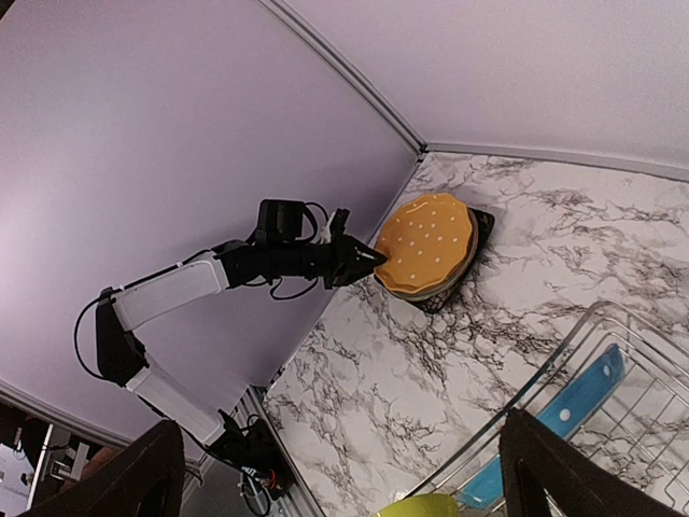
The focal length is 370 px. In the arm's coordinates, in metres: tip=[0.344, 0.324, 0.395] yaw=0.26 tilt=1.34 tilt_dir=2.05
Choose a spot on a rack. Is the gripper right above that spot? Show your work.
Rack: pixel (635, 436)
Going straight down, the gripper lands at: (579, 486)
Gap right in the image ≈ 0.077 m
Gap up in the image ≈ 0.028 m
Image right, in the arm's axes = (cos(yaw), sin(yaw)) = (cos(0.26), sin(0.26)) = (0.966, 0.257)
Image up, in the arm's axes = (-sin(yaw), cos(yaw)) = (-0.257, 0.966)
Move = gap right × image right + gap up × image up = 0.077 × (0.966, 0.257) + 0.028 × (-0.257, 0.966) = (0.067, 0.047) m
Goal = tip + move = (0.344, 0.324) + (0.067, 0.047) = (0.411, 0.371) m
Distance to move = √(0.067² + 0.047²) = 0.082 m
Lined up (within 0.02 m)? 0.082 ≥ 0.02, so no
